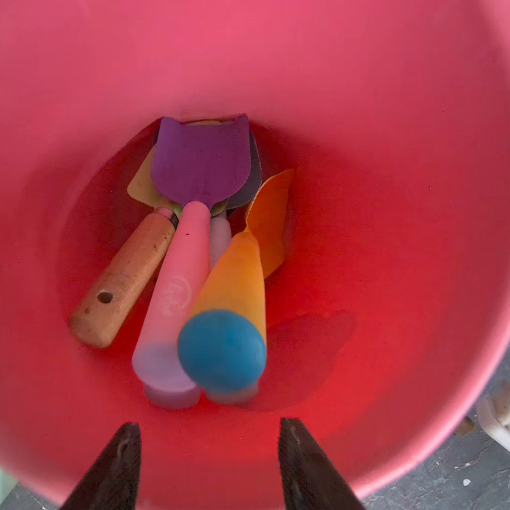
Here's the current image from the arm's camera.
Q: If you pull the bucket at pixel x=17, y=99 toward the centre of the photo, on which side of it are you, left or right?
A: right
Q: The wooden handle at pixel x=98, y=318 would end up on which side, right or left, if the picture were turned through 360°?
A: left
